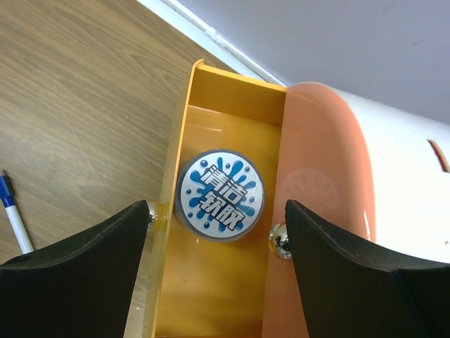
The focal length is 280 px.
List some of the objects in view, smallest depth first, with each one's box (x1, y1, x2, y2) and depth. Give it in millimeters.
- orange plastic box: [143, 61, 373, 338]; 174 mm
- round blue white tin: [174, 149, 264, 242]; 189 mm
- white blue marker: [0, 172, 34, 254]; 286 mm

